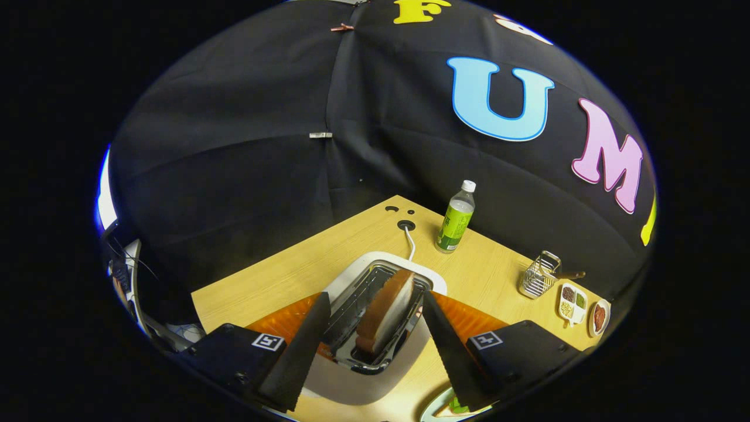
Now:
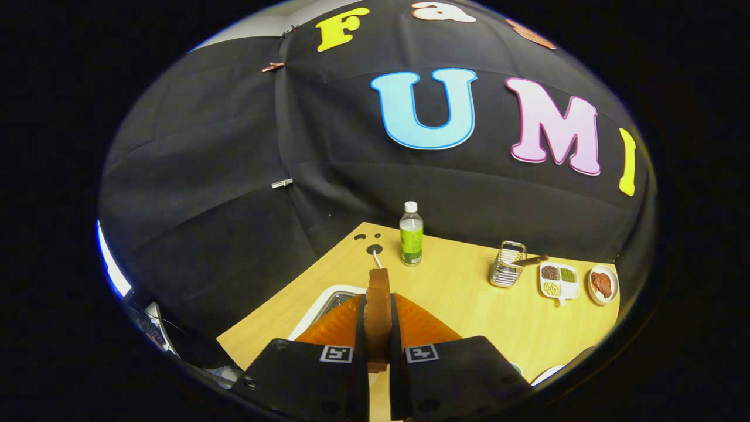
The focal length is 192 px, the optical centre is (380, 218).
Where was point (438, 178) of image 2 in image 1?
[493, 168]
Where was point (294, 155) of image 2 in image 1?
[341, 111]
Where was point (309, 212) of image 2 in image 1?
[340, 173]
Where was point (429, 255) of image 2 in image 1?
[463, 246]
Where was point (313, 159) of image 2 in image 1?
[362, 119]
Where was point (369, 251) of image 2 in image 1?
[400, 225]
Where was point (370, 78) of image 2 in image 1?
[447, 57]
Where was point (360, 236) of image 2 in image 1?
[391, 208]
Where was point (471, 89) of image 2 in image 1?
[547, 95]
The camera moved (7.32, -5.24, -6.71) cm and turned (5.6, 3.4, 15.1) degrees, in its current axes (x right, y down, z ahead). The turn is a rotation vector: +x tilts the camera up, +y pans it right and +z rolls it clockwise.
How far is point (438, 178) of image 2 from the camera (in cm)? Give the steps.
Same point in image 1: (493, 168)
Lens distortion: too large to triangulate
Depth ≈ 59.9 cm
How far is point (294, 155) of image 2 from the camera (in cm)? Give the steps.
Same point in image 1: (341, 111)
Lens distortion: too large to triangulate
Depth ≈ 74.6 cm
